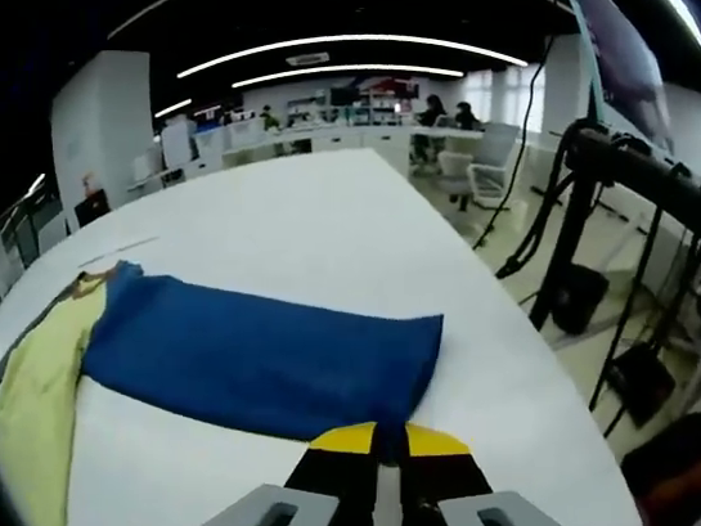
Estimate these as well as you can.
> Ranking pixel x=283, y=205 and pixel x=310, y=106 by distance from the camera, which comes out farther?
pixel x=310, y=106
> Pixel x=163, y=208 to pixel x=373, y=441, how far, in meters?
0.747m
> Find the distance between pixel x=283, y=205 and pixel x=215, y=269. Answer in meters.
0.190m
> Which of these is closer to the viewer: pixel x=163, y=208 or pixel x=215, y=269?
pixel x=215, y=269
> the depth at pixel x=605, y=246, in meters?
1.814m
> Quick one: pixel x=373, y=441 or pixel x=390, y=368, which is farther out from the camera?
pixel x=390, y=368
